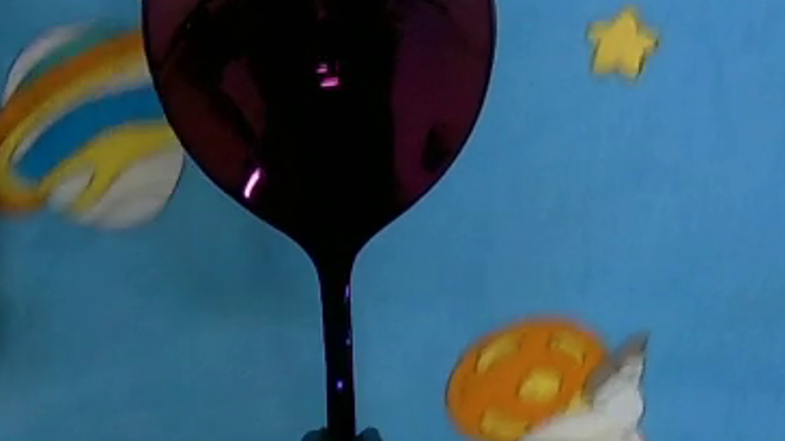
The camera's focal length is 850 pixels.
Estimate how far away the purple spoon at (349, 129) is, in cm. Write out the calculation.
Actual size ≈ 3.9 cm
Edges: (228, 193), (491, 56)
Apparent size = sqrt((491 - 228)^2 + (193 - 56)^2) = 297 px
Depth = focal length * actual size / apparent size = 850 * 3.9 / 297 = 11.2 cm
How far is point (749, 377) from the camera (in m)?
0.19
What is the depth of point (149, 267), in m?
0.18
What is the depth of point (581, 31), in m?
0.15
